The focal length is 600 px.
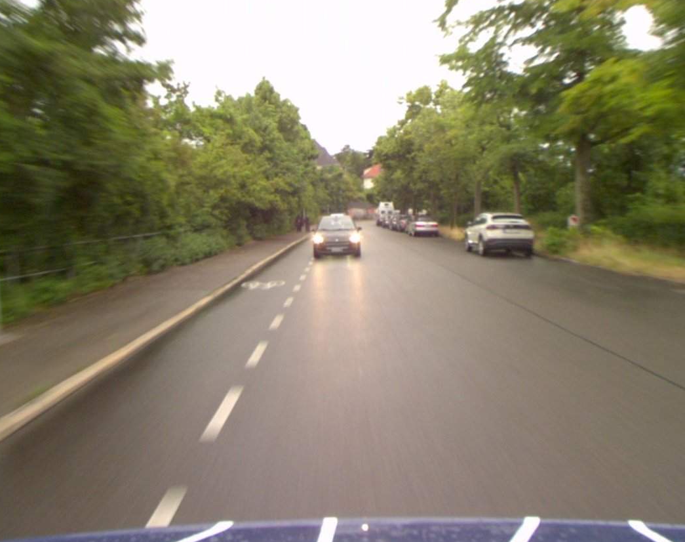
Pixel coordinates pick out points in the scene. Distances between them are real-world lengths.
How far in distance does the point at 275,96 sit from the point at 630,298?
39.2 m

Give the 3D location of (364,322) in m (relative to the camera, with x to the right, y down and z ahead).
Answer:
(0.30, 0.77, 9.28)

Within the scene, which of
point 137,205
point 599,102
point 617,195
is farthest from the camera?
point 617,195

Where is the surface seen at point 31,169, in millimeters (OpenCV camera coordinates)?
(-4425, -1441, 8255)

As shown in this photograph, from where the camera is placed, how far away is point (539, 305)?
10.5 metres

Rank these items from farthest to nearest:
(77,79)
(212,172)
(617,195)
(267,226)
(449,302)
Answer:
(267,226), (617,195), (212,172), (449,302), (77,79)

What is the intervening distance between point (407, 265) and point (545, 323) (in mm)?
9514

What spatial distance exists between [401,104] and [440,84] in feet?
11.7

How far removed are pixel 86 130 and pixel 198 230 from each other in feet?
37.9

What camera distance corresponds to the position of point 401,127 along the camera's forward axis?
4851 centimetres

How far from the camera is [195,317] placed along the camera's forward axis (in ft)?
33.2

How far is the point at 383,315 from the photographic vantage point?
32.3ft

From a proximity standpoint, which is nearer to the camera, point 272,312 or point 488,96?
point 272,312

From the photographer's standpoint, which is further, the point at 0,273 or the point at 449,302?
the point at 449,302

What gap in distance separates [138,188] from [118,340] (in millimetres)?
5560

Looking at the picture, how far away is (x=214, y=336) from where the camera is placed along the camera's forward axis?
8.64 meters

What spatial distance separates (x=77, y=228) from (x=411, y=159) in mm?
40830

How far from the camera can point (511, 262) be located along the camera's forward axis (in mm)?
19019

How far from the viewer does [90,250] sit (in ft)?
40.8

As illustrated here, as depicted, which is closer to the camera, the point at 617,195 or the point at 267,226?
the point at 617,195

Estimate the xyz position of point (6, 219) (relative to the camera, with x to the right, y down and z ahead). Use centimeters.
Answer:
(-524, -80, 912)

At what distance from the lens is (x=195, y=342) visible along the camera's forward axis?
323 inches

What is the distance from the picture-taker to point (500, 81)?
1907cm
